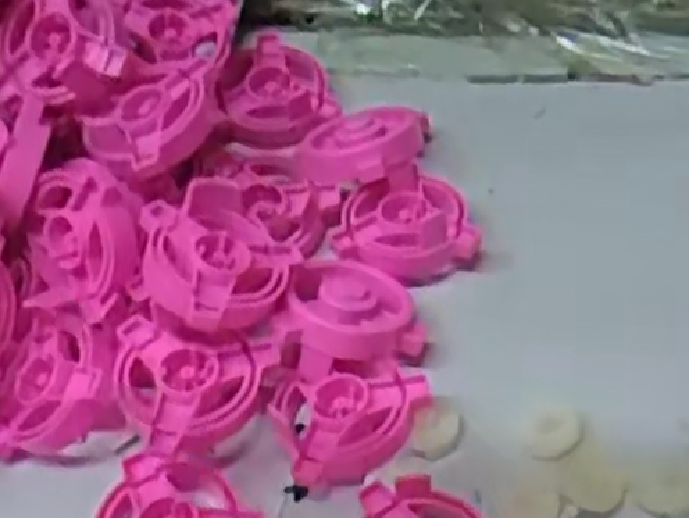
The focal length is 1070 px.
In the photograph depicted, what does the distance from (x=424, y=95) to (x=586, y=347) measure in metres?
0.143

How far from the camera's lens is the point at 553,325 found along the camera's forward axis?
404 mm

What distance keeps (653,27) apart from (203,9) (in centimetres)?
20.1

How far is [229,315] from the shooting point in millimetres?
361

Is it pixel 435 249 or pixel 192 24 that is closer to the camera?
pixel 435 249

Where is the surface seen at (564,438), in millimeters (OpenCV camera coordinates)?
(77, 62, 366)

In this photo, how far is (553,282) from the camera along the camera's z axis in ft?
1.365

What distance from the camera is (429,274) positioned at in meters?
0.413

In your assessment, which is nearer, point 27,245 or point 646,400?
point 646,400

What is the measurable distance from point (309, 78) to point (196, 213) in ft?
0.377

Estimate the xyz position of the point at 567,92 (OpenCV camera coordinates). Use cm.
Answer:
(9.8, -7.3, 47.3)

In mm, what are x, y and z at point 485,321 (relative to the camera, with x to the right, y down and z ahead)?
(54, 24, 408)

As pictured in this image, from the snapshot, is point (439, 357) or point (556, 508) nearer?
point (556, 508)

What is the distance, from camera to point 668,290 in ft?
1.333

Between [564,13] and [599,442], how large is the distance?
22.3cm

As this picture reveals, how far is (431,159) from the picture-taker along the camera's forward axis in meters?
0.454

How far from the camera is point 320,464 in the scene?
359 mm

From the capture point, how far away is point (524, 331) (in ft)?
1.328

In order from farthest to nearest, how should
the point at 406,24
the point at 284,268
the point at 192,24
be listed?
the point at 406,24, the point at 192,24, the point at 284,268

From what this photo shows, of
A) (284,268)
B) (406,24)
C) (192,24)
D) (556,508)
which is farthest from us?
(406,24)

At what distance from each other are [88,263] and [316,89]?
134 mm

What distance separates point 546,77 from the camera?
1.586 ft

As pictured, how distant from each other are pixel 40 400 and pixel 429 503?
0.138 m
